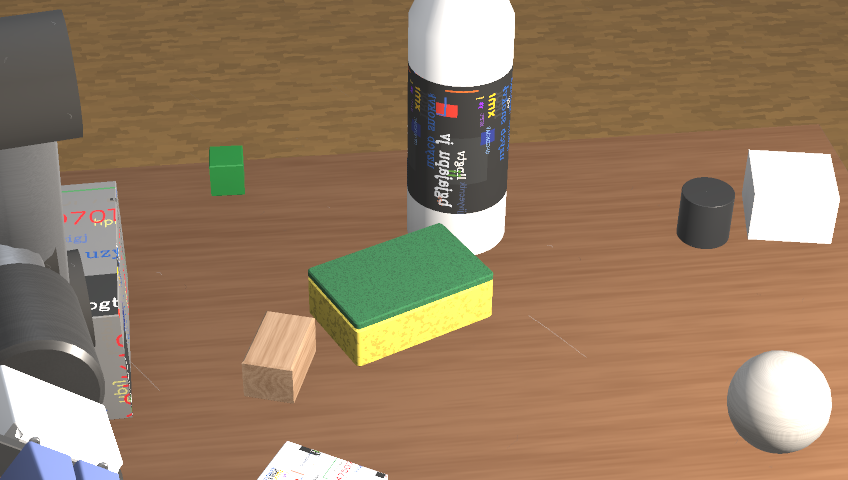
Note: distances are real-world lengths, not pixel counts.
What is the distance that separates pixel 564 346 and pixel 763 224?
0.207 m

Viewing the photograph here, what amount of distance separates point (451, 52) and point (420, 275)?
15.8 cm

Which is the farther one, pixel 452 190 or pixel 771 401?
pixel 452 190

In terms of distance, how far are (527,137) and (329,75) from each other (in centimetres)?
38.6

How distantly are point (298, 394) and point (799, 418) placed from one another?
33.2 cm

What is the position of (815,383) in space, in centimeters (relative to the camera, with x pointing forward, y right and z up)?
(103.3, 24.8, -9.1)

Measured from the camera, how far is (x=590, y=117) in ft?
8.944

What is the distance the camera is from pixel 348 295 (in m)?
1.131

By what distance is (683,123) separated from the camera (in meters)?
2.714

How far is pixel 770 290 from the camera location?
1206 millimetres

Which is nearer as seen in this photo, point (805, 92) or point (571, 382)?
point (571, 382)

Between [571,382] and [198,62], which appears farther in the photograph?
[198,62]

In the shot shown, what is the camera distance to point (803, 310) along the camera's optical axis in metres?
1.188

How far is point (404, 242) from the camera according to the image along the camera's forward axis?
118.2cm

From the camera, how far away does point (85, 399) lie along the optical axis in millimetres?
724

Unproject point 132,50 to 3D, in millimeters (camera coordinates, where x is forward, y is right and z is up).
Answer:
(2888, -517, 336)

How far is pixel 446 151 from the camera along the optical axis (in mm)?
1180
